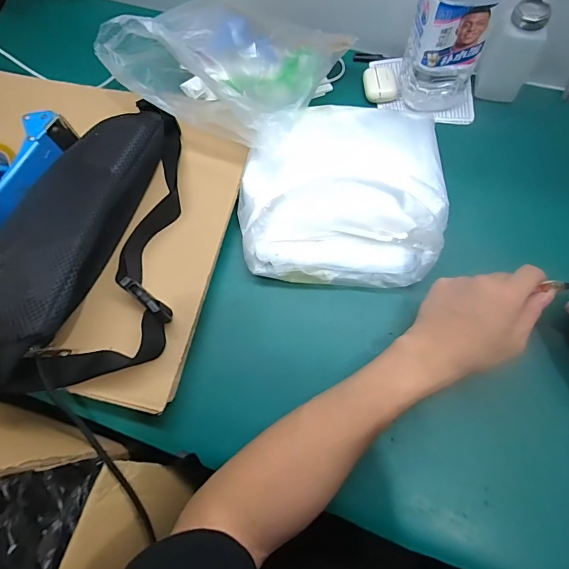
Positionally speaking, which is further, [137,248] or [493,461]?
[137,248]

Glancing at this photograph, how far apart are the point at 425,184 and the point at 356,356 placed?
0.660ft

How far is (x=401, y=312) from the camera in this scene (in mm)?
445

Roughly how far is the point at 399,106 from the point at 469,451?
1.412 feet

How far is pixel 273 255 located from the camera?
44.6cm

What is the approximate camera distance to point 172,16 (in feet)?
1.585

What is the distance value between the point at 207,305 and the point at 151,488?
18.6cm

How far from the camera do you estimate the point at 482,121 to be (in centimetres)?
55.2

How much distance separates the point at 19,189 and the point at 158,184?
143mm

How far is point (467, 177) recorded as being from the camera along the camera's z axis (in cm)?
61.2

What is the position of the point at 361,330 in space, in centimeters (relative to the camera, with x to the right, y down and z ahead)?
(8.5, 4.8, 44.7)

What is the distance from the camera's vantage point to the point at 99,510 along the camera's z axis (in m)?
0.402

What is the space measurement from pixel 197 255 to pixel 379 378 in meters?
0.233

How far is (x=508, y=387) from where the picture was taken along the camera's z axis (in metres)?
0.416

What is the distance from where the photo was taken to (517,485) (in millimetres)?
390

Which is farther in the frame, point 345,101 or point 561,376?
point 345,101

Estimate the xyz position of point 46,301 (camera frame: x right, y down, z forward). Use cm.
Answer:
(-20.7, 1.2, 36.1)

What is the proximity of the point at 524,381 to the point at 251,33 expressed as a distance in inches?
20.22

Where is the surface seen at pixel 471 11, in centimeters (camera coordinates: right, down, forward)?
(19.3, -28.3, 37.9)

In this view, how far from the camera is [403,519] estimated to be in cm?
39.1

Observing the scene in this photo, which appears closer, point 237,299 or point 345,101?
point 237,299
